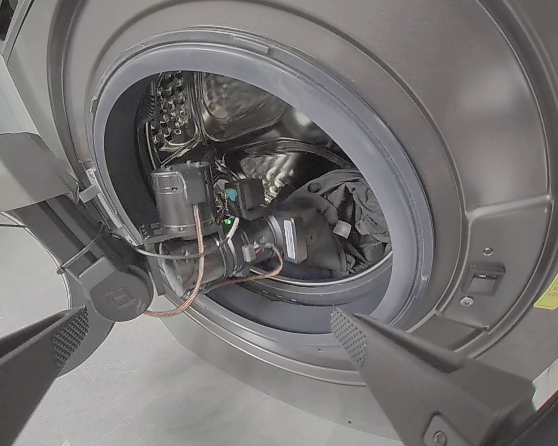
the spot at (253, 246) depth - 0.261 m.
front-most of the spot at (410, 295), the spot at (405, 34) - The spot at (405, 34).
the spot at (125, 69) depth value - 0.136 m.
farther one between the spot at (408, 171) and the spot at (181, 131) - The spot at (181, 131).
